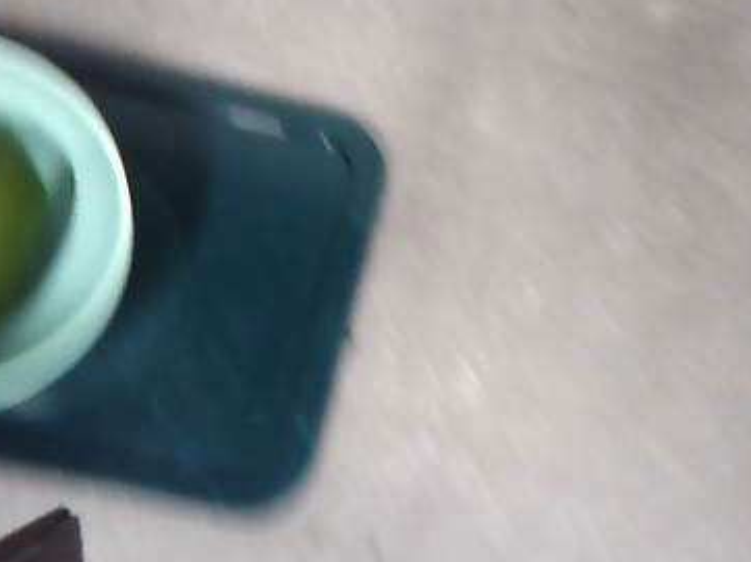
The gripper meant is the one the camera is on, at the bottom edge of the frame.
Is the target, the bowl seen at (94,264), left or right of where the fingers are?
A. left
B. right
A
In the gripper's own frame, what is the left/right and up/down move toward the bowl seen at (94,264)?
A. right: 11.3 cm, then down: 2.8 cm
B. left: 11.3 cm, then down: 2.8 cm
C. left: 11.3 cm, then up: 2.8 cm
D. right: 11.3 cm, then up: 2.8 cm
B
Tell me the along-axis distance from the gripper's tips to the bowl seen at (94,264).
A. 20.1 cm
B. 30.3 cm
A
